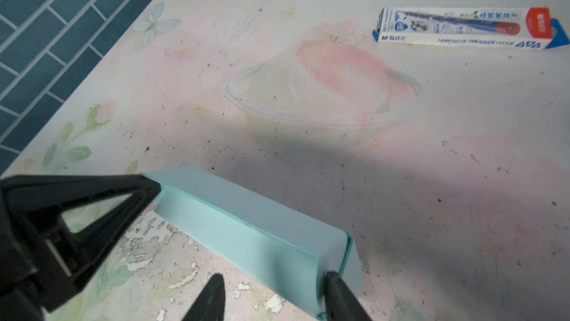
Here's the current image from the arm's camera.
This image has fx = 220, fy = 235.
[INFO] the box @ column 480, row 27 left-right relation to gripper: Right
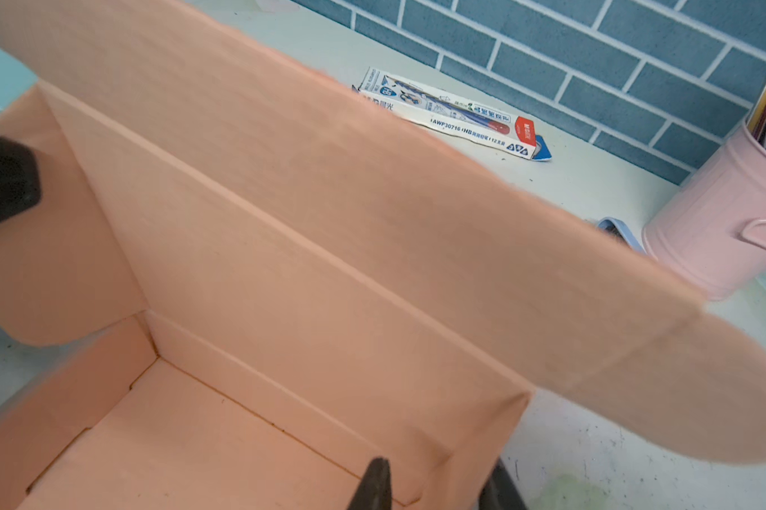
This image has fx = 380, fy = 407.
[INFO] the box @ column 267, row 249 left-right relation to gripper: Left
